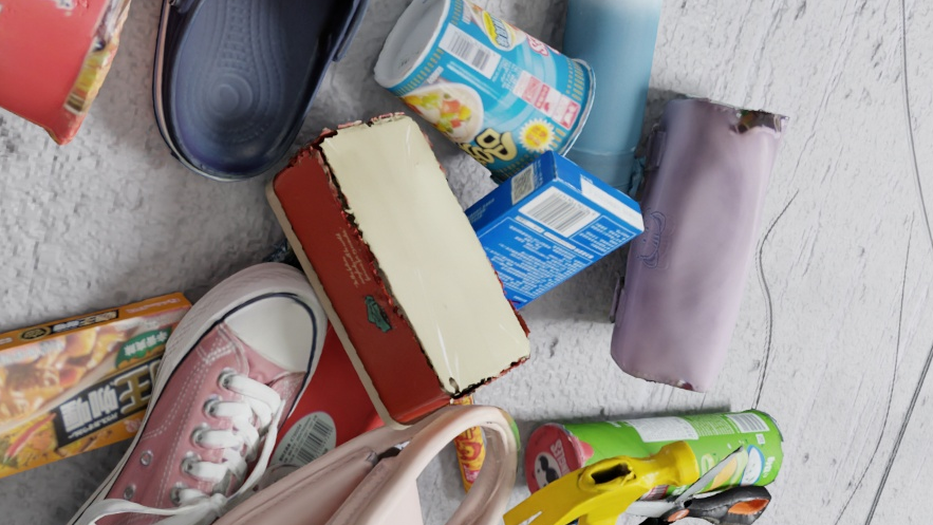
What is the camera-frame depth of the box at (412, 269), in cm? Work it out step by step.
Edge pixels: (323, 131), (463, 395)
Real size parallel to the image plane ≈ 17.3 cm
Size in pixels = √((463 − 323)² + (395 − 131)²) = 299 px
Focal length ≈ 970 px
Distance = focal length × real size ÷ size in pixels = 970 × 17.3 ÷ 299 = 56.1 cm
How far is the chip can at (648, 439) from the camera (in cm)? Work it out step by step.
Edge pixels: (523, 464), (782, 447)
Real size parallel to the image plane ≈ 21.6 cm
Size in pixels = √((782 − 523)² + (464 − 447)²) = 260 px
Distance = focal length × real size ÷ size in pixels = 970 × 21.6 ÷ 260 = 80.6 cm
